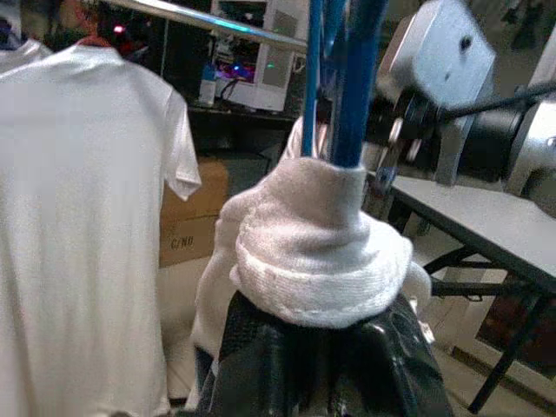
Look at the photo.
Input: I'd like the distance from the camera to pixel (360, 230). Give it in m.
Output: Approximately 0.063 metres.
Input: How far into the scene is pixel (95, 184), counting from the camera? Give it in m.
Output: Approximately 0.561 metres.
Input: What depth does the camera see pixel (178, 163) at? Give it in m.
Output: Approximately 0.691 metres.
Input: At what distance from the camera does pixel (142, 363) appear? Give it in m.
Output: Approximately 0.798 metres.
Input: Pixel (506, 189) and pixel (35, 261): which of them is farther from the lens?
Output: Pixel (35, 261).
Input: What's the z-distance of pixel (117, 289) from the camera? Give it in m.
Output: Approximately 0.663 metres.
